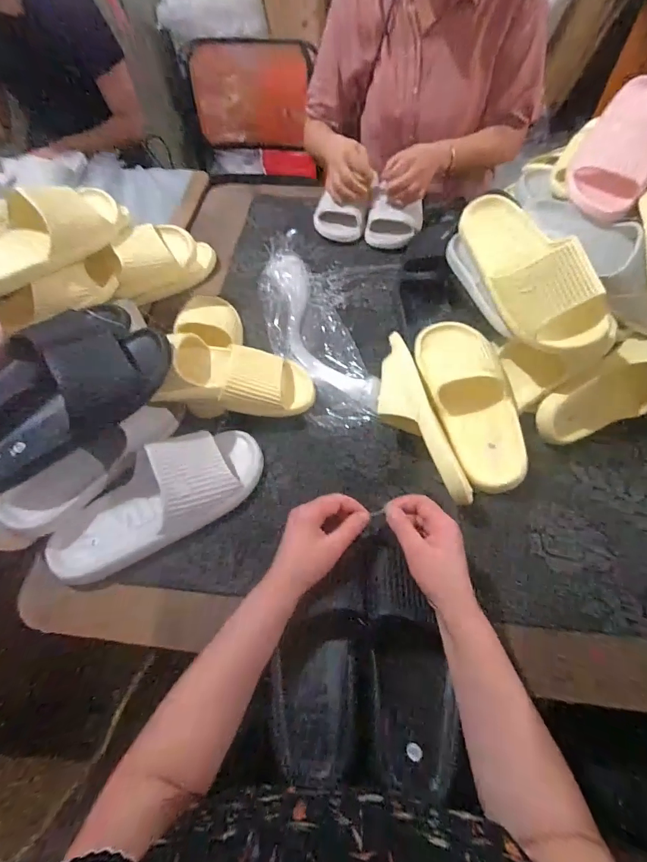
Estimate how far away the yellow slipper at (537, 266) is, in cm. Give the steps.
Edge pixels: (497, 195), (576, 351)
Real size across the view ≈ 22.5 cm
Size in pixels = √((576 − 497)² + (351 − 195)²) = 175 px
Focal length ≈ 420 px
Distance = focal length × real size / size in pixels = 420 × 22.5 / 175 = 54.0 cm
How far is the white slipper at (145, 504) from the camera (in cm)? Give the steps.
Edge pixels: (44, 557), (257, 442)
Real size across the view ≈ 30.6 cm
Size in pixels = √((257 − 44)² + (557 − 442)²) = 242 px
Distance = focal length × real size / size in pixels = 420 × 30.6 / 242 = 53.1 cm
